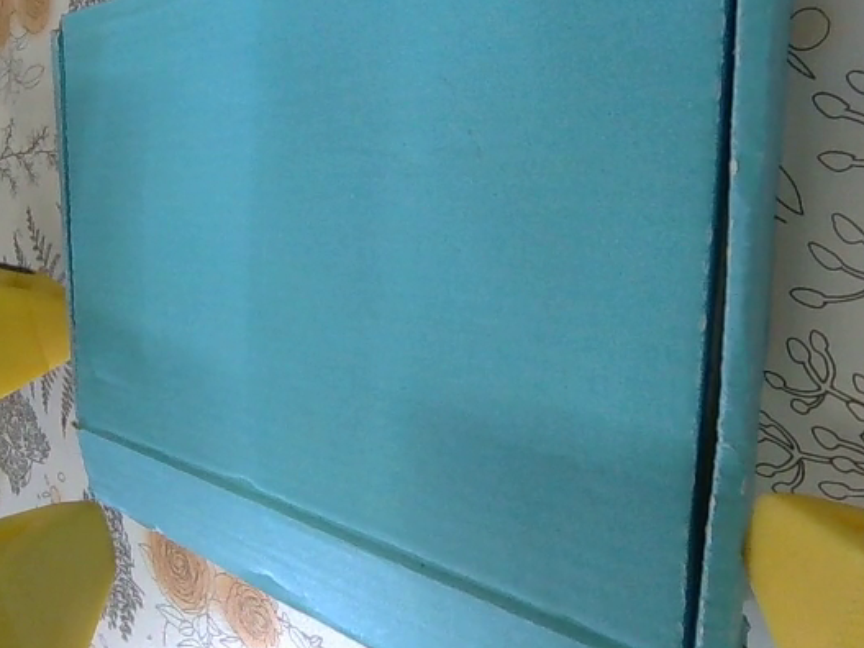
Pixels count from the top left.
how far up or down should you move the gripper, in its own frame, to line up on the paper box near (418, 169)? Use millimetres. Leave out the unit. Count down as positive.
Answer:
-41
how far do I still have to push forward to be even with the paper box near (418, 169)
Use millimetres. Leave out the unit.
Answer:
48
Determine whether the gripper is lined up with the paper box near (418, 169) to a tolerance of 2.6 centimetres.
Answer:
no
